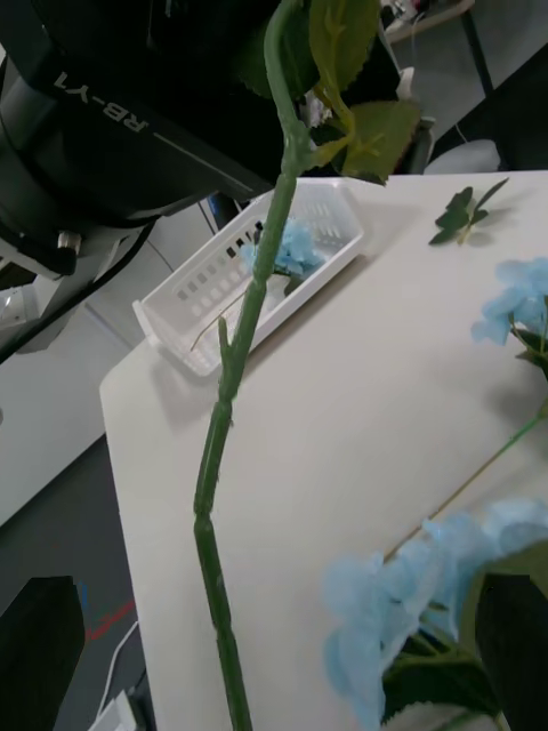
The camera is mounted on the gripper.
Input: Tell me the depth offset from point (142, 555) to point (77, 488). Measure in centimetres.
Output: 189.4
Input: Depth reading at point (62, 438), in centimetres?
Output: 254.2
Input: What is the true 3D distance from point (371, 633) to point (413, 466), in centimetres?
Output: 20.3
Input: Depth order question: does point (371, 633) come after point (392, 274) going away from the camera? (Y/N)
Output: N
Input: Between point (413, 466) and point (129, 223), which is at greater depth?
Output: point (413, 466)
